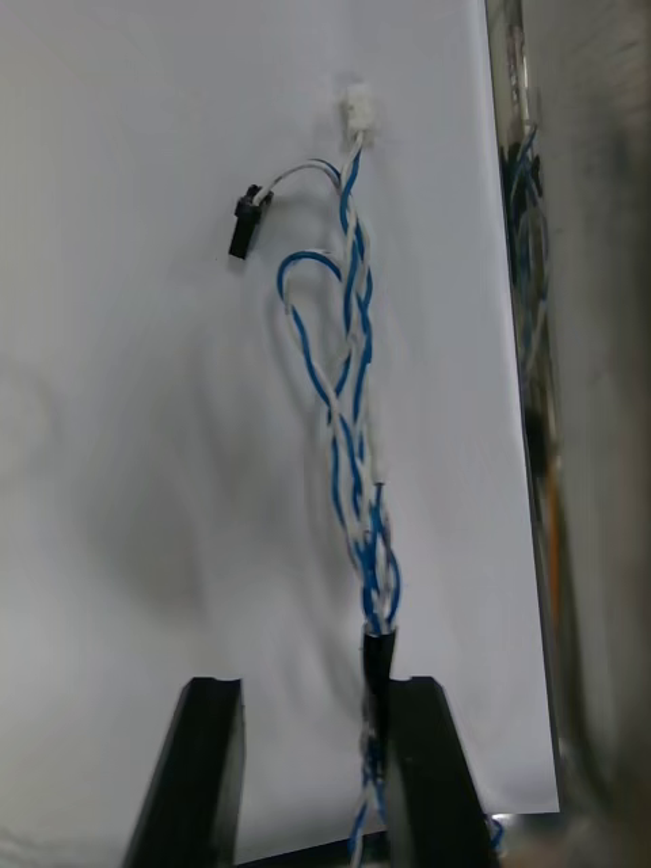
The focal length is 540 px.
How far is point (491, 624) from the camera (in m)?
0.129
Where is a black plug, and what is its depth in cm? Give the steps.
Position in the image: (244, 225)
Endpoints: (230, 256), (261, 188)
Size in the image = √((261 − 230)² + (256 − 188)²) = 75 px
Physical size ≈ 1.3 cm
Depth = focal length × physical size ÷ size in the image = 540 × 1.3 ÷ 75 = 9.4 cm
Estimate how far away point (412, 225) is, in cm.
10.2
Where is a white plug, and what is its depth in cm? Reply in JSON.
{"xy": [360, 110], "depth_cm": 9.5}
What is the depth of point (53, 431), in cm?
10.5
